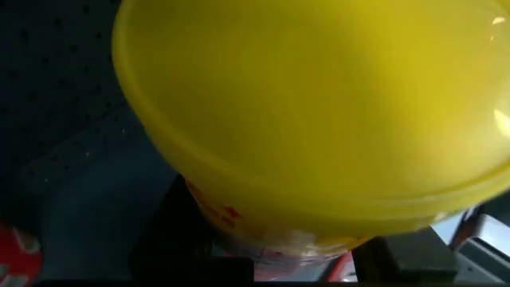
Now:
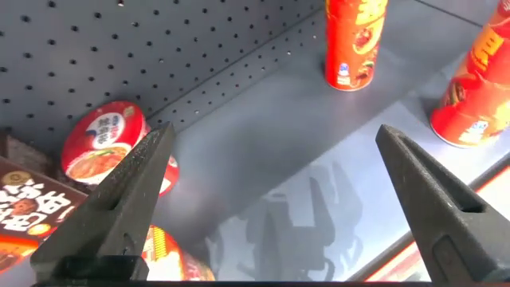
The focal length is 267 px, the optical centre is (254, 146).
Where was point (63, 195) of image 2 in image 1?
out of view
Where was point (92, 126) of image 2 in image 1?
out of view
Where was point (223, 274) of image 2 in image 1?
out of view
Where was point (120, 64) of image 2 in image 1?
out of view
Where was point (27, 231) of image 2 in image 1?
out of view
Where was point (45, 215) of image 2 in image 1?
out of view
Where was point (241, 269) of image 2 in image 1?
out of view
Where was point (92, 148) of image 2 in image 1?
out of view
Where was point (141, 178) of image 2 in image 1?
on the gripper
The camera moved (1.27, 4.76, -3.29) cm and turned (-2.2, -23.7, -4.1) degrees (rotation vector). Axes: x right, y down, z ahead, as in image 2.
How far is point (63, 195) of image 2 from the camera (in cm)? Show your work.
In image 1: out of view, so can't triangulate
Estimated depth ≈ 30.9 cm
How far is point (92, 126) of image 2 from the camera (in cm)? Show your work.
In image 1: out of view, so can't triangulate
Estimated depth ≈ 29.7 cm
